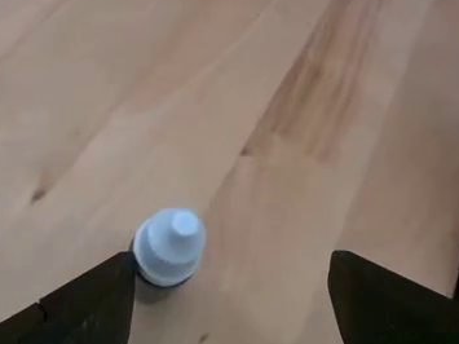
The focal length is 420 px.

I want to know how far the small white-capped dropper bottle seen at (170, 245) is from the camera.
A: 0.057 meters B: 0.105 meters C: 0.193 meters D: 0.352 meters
B
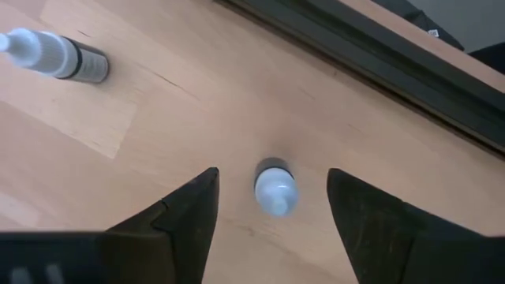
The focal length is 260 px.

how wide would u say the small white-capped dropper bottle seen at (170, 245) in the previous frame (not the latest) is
0.020 meters
